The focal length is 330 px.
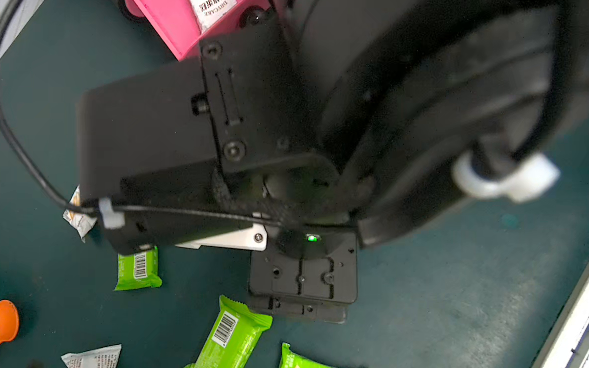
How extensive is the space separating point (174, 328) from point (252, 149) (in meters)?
0.249

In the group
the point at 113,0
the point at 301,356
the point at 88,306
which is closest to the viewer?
the point at 301,356

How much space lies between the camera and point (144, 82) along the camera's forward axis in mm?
132

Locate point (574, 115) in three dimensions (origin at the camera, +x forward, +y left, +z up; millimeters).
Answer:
(86, -56, 13)

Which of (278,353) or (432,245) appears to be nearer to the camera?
(278,353)

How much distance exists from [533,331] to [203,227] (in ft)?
0.903

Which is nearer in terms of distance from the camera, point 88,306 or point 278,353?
point 278,353

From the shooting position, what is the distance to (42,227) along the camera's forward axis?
0.343 metres

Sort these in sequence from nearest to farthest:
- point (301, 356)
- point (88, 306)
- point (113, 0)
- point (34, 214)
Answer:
point (301, 356), point (88, 306), point (34, 214), point (113, 0)

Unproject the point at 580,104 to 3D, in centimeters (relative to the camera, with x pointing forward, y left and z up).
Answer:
(8.3, -5.5, 1.4)

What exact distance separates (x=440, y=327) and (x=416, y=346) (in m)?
0.024

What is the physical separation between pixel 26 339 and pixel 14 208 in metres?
0.156

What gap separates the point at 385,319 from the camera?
295mm

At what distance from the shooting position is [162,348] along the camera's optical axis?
0.293 m

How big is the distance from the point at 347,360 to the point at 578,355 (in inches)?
6.21

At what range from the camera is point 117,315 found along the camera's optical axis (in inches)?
12.02

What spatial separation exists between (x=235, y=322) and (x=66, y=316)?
0.640ft

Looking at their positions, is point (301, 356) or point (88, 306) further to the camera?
point (88, 306)

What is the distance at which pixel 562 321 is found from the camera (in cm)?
29.2

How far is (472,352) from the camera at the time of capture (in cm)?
28.5

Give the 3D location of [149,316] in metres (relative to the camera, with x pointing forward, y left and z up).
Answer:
(0.303, 0.144, -0.124)

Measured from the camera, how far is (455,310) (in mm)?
296

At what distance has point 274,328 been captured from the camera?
0.968 feet
